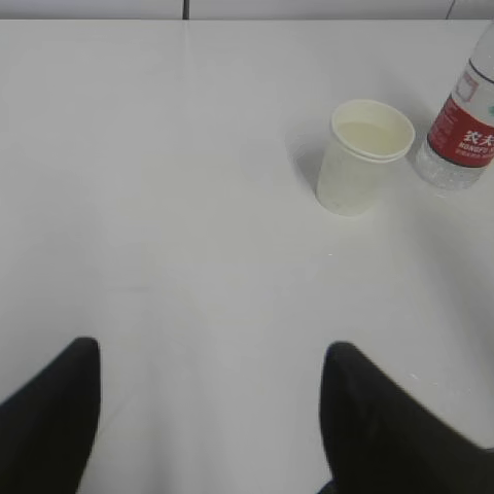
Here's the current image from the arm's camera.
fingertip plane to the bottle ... 336 millimeters
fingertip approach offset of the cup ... 293 millimeters
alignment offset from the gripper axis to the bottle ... 225 millimeters right / 6 millimeters up
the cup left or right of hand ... Right
